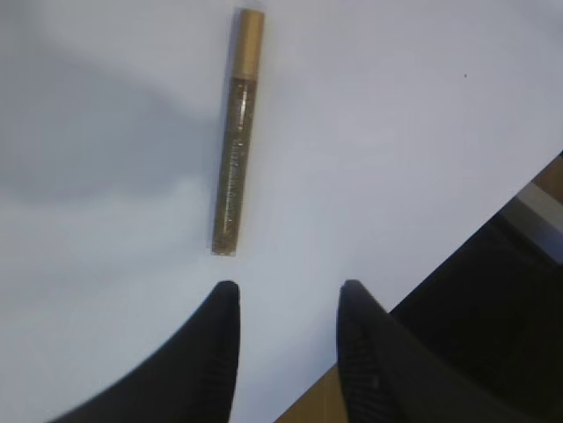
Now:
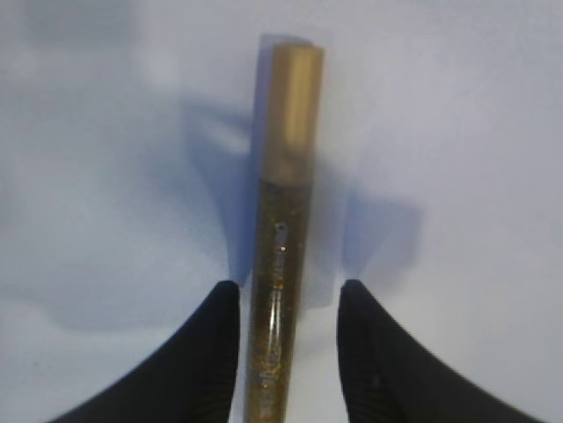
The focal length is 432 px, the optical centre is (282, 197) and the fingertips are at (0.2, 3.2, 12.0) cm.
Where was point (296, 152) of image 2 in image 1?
[250, 62]
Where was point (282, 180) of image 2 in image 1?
[243, 75]
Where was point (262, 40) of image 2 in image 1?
[234, 9]
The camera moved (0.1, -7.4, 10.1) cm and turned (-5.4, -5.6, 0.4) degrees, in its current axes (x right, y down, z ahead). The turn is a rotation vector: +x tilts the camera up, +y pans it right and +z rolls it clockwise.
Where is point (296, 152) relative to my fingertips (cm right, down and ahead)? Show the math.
Same point in image 1: (250, 62)
Lens distortion: small
With the camera's turn undone = (250, 62) rotated by (5.4, 5.6, -0.4) degrees = (291, 16)
Parallax in y = 16 − 152 = -136 px
Pixels from centre = 16 − 197 = -181 px
Depth = (focal length × move down − pixels from centre × move ahead) ÷ parallax = (432 × (-7.4) − (-181) × 10.1) ÷ (-136) = (-3196.8 − (-1828.1)) ÷ (-136) = -1368.7 ÷ (-136) = 10.1 cm
Right of the camera = (x − centre x) × depth ÷ focal length = (296 − 282) × 10.1 ÷ 432 = 0.3 cm
Down from the camera = (y − centre y) × depth ÷ focal length = (152 − 197) × 10.1 ÷ 432 = -1.1 cm
From the fingertips = (right, down, depth) − fingertips = (0.3, -1.1, 10.1) − (0.2, 3.2, 12.0) = (0.1, -4.3, -1.9) cm
Is that point where the fingertips would close? no
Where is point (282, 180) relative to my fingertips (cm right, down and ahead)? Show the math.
Same point in image 1: (243, 75)
Lens distortion: small
With the camera's turn undone = (243, 75) rotated by (5.4, 5.6, -0.4) degrees = (284, 30)
Parallax in y = 30 − 180 = -150 px
Pixels from centre = 30 − 197 = -167 px
Depth = (focal length × move down − pixels from centre × move ahead) ÷ parallax = (432 × (-7.4) − (-167) × 10.1) ÷ (-150) = (-3196.8 − (-1686.7)) ÷ (-150) = -1510.1 ÷ (-150) = 10.1 cm
Right of the camera = (x − centre x) × depth ÷ focal length = (282 − 282) × 10.1 ÷ 432 = 0.0 cm
Down from the camera = (y − centre y) × depth ÷ focal length = (180 − 197) × 10.1 ÷ 432 = -0.4 cm
From the fingertips = (right, down, depth) − fingertips = (0.0, -0.4, 10.1) − (0.2, 3.2, 12.0) = (-0.2, -3.6, -1.9) cm
Is that point where the fingertips would close? no
